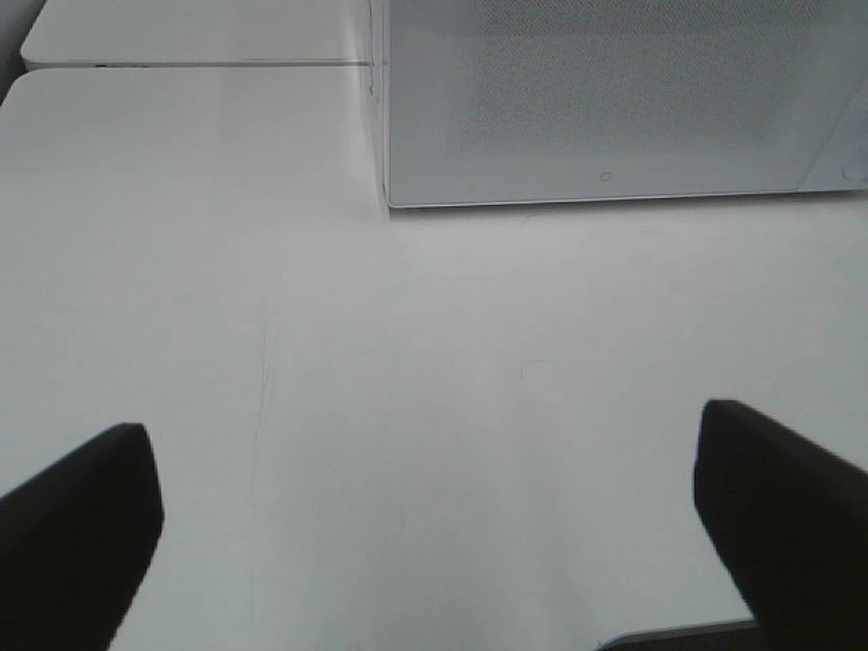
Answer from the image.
### The distance from the gripper fingertips to the microwave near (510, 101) is what, in cm? Digits only.
38.8

